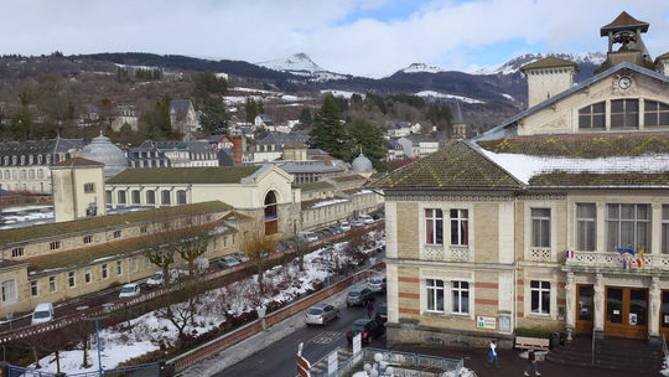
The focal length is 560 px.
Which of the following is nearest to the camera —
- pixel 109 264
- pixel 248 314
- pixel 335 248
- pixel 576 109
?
pixel 576 109

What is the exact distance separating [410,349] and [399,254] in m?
5.10

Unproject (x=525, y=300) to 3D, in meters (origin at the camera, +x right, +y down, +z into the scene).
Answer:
(10.20, 5.98, 29.51)

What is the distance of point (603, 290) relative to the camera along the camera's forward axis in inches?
1096

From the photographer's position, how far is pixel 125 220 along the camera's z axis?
56359 millimetres

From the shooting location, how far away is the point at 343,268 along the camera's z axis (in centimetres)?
5519

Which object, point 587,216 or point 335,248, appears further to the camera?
point 335,248

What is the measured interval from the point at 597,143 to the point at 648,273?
7.35 metres

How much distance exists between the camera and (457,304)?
1185 inches

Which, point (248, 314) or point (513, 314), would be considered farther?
point (248, 314)

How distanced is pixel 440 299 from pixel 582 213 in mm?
8662

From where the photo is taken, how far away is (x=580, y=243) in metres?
28.5

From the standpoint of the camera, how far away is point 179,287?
139 ft

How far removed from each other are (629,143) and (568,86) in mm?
9548

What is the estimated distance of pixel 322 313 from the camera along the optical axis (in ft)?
130

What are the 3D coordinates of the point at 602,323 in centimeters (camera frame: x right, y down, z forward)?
(1357, 680, 2790)

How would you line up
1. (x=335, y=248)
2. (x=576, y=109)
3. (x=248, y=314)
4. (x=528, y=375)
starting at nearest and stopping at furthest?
(x=528, y=375), (x=576, y=109), (x=248, y=314), (x=335, y=248)

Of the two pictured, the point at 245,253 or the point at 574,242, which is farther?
the point at 245,253

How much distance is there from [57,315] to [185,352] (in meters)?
13.3

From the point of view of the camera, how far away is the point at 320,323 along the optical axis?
39205 millimetres

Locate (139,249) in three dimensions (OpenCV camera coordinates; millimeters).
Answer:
(-18084, 5705, 52313)

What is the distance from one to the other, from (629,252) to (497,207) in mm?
6627

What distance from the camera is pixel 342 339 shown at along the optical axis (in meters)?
36.5
